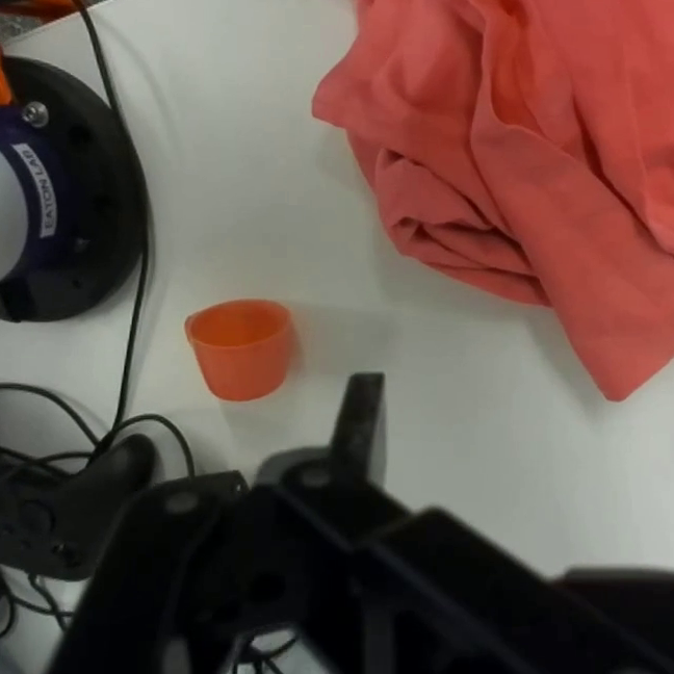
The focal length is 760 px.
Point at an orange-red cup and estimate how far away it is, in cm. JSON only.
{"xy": [240, 332], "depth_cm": 45.8}
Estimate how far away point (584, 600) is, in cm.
8.9
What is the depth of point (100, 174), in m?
0.44
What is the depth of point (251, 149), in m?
0.45
